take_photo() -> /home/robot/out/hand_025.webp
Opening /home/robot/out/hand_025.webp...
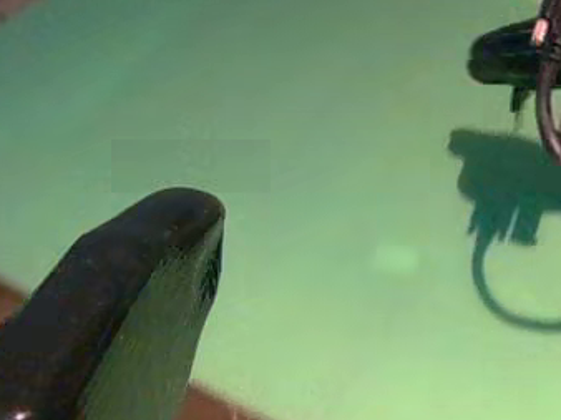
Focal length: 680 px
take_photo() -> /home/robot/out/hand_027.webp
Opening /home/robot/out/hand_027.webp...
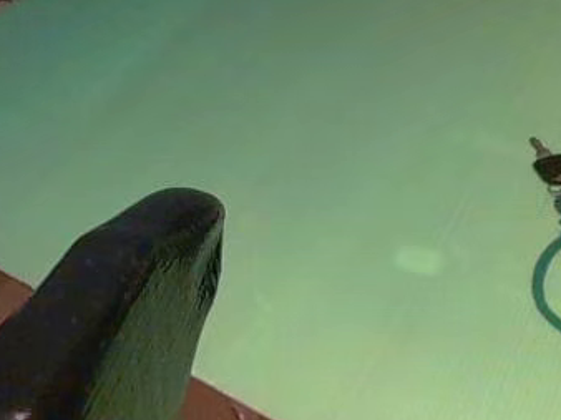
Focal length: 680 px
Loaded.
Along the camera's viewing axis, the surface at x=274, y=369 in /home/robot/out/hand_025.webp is 34.0cm out.
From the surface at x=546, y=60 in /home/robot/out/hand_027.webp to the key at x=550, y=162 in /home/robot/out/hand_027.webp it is 10.0cm.
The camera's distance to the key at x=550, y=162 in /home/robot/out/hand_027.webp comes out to 37.2cm.
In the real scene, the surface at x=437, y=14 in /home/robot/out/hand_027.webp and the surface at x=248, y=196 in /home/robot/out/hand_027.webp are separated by 21.1cm, point to point.
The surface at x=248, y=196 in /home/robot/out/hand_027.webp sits 40.6cm from the camera.
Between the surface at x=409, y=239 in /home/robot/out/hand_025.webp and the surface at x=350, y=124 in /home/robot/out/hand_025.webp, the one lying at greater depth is the surface at x=350, y=124 in /home/robot/out/hand_025.webp.
